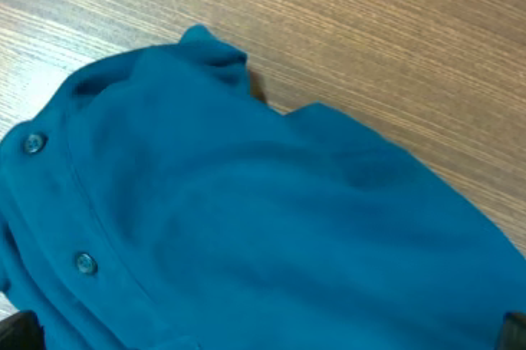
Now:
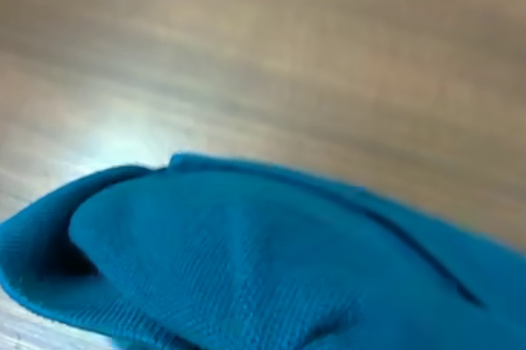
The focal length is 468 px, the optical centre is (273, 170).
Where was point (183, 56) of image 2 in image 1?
out of view
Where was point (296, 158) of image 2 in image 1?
hidden
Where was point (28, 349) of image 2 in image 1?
out of view
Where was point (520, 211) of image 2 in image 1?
[491, 201]
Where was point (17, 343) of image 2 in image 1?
out of view
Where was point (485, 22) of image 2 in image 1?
out of view
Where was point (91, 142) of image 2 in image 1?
out of view
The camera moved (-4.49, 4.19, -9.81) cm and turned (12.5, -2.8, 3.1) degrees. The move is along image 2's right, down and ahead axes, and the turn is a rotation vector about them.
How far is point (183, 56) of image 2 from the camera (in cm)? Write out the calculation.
Match in image 1: out of view, so can't triangulate
Depth by eye: about 43.0 cm
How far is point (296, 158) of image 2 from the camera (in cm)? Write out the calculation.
Match in image 1: hidden, so can't triangulate
Depth by eye: about 39.5 cm
